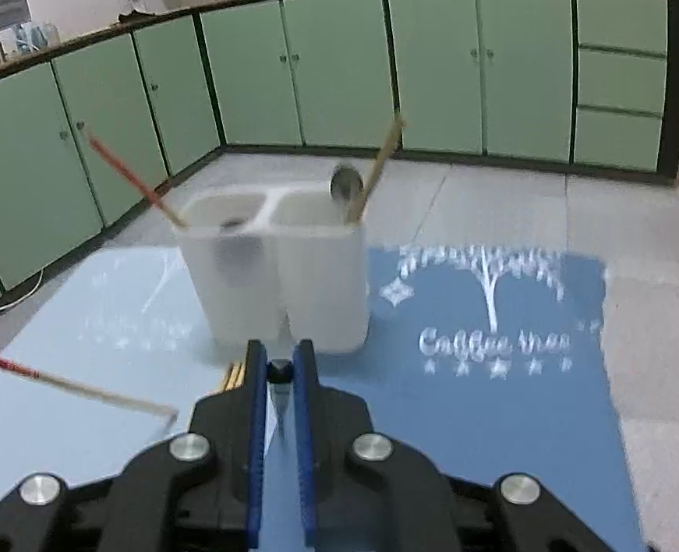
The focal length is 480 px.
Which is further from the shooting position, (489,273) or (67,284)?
(67,284)

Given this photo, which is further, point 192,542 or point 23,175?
point 23,175

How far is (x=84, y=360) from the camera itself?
41.5 cm

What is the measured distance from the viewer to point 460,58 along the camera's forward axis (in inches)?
65.76

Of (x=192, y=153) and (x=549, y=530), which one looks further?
(x=192, y=153)

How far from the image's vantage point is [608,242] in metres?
1.36

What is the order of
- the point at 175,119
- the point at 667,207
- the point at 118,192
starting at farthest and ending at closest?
the point at 175,119, the point at 118,192, the point at 667,207

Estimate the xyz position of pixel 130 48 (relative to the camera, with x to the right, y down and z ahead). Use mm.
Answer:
(-837, -926, 1656)

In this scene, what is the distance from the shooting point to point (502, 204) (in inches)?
64.26

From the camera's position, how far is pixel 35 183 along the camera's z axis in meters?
1.38

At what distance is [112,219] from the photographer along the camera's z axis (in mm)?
1731

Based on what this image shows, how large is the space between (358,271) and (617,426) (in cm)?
23.9

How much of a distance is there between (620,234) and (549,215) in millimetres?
265

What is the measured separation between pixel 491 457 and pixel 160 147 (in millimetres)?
1990

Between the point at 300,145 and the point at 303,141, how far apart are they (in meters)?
0.03

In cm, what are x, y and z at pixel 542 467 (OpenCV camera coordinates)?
(14.2, 13.2, 28.9)

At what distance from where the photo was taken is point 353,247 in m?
0.34

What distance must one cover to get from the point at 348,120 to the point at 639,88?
49.21 inches

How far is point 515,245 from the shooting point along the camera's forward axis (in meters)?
1.41

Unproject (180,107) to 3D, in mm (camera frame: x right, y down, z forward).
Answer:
(-722, -775, 2013)

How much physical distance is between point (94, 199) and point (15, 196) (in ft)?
1.13

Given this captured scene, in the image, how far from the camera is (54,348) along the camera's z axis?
43.1 centimetres

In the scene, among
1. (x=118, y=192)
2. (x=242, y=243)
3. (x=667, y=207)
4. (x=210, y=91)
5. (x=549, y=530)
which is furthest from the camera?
(x=210, y=91)
